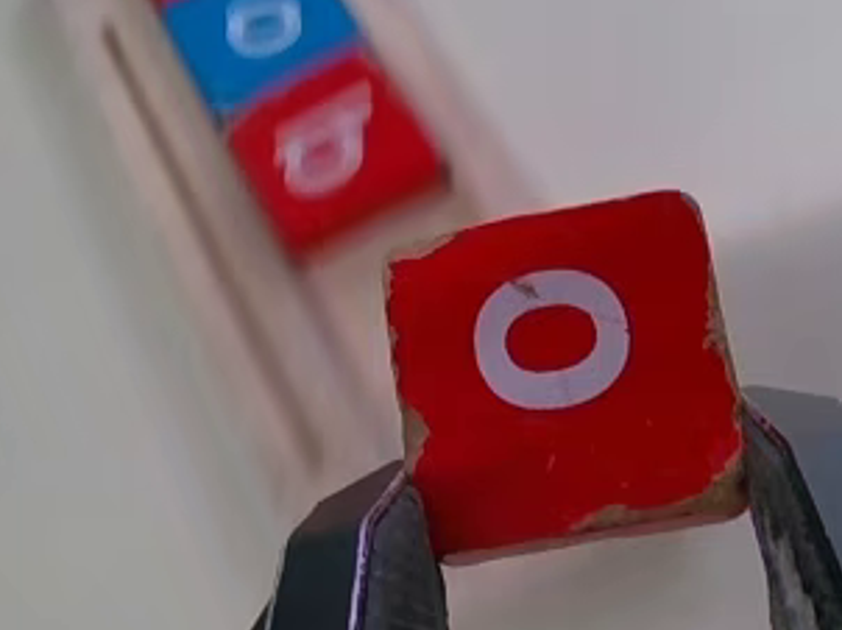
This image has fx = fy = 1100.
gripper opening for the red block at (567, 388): 3 cm
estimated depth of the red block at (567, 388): 10 cm
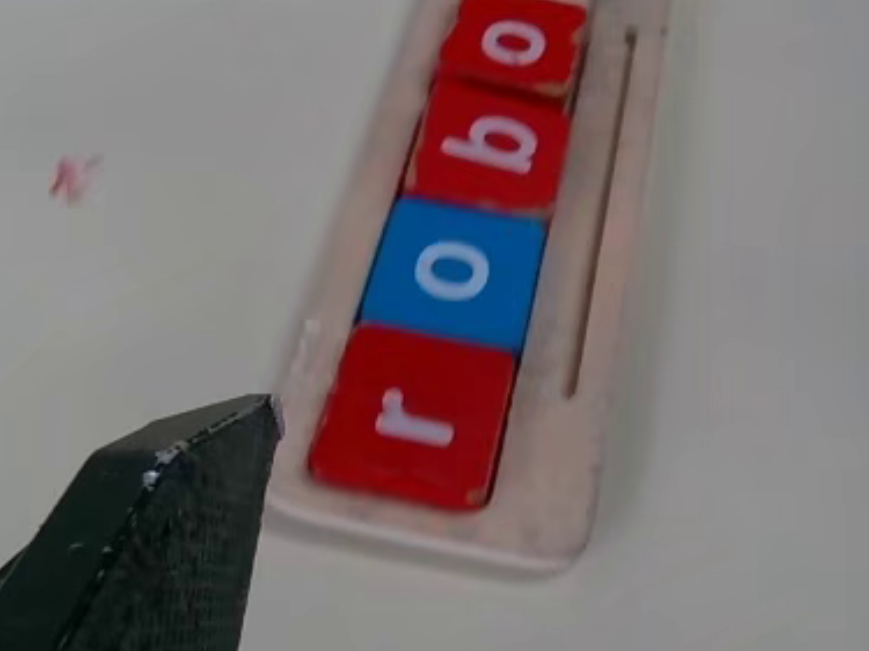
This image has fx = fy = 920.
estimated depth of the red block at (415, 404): 16 cm
